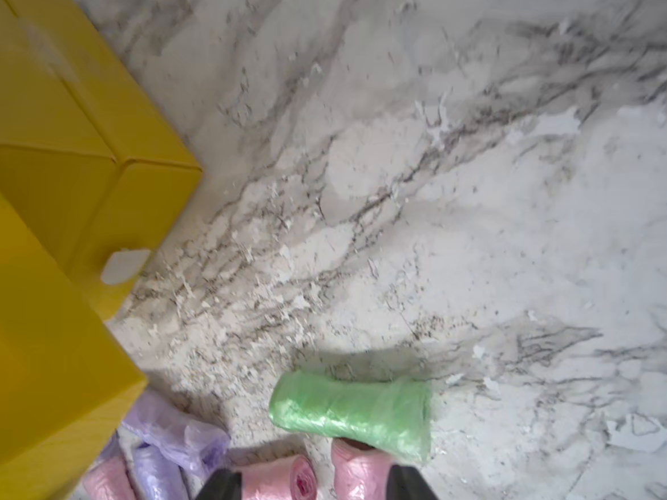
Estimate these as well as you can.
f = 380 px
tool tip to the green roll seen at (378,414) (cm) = 13.9
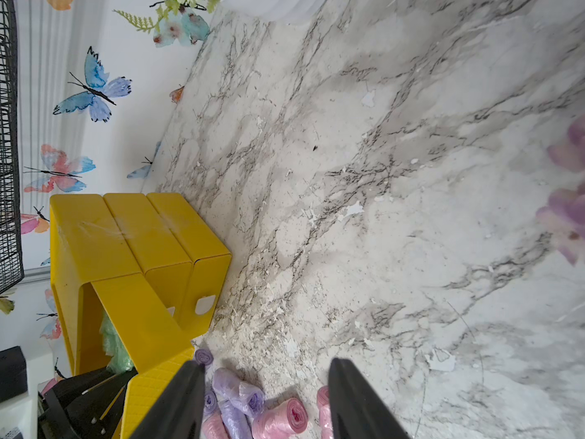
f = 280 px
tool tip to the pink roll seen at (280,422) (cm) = 34.3
